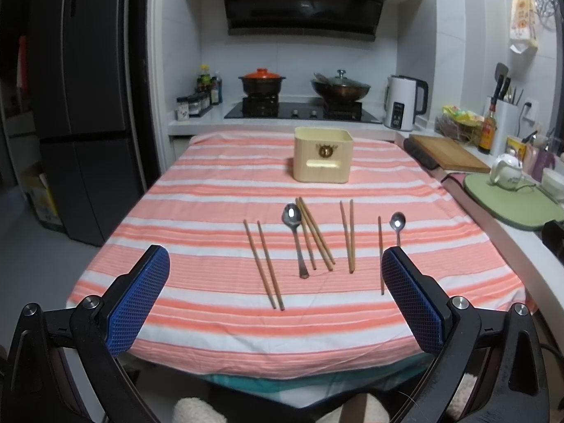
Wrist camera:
### For a 30 cm opening, is the cream holder box narrow enough? Answer yes or no.
yes

### Farther one, the cream holder box or the fridge?
the fridge

### How far are the fridge at [83, 85] and the larger spoon at [296, 239] from each other?
about 122.3 cm

### As seen in the photo, which lies farther from the camera: the smaller spoon at [397, 224] or the striped tablecloth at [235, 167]?
the striped tablecloth

### Please compute the straight-line distance between the smaller spoon at [397, 224] and the striped tablecloth.
about 50.7 cm

